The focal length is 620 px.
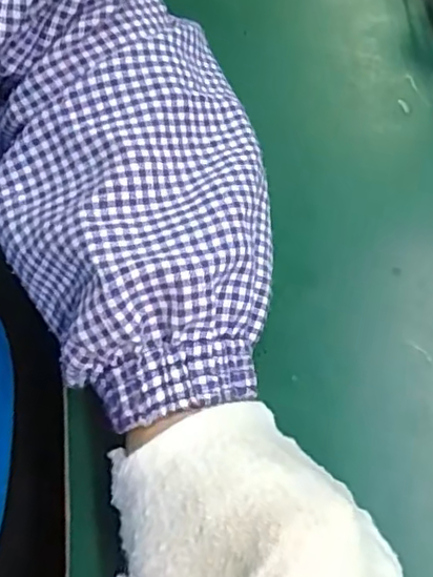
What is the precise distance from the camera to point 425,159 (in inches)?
11.96

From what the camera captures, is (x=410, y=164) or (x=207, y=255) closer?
(x=207, y=255)

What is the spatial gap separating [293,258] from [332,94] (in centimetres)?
9.3

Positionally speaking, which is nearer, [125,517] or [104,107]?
[125,517]

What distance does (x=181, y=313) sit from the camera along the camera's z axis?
22.9 centimetres

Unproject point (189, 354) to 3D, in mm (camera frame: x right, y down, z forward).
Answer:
(-9, 23, 237)

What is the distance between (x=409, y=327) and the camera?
0.941 ft

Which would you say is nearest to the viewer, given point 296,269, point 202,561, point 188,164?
point 202,561

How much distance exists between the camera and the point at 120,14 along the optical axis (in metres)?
0.261

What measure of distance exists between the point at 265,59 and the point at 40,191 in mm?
156

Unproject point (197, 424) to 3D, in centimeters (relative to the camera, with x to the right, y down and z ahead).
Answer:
(-0.6, 4.6, 22.8)

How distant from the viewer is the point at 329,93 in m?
0.317

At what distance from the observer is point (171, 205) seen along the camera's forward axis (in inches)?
9.76

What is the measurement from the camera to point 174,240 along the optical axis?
235 mm

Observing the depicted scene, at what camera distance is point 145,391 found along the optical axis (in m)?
0.234

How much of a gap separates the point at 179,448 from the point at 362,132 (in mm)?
183

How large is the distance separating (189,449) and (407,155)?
0.182m

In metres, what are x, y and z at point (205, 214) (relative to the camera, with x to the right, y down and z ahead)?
(-0.004, -0.030, 0.242)

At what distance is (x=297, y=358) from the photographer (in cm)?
28.8

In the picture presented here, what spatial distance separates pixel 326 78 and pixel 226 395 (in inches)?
7.08

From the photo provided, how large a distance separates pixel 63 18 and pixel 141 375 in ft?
0.491

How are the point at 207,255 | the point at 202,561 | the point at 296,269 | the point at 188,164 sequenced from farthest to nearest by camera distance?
the point at 296,269 → the point at 188,164 → the point at 207,255 → the point at 202,561

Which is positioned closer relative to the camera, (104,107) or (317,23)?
(104,107)
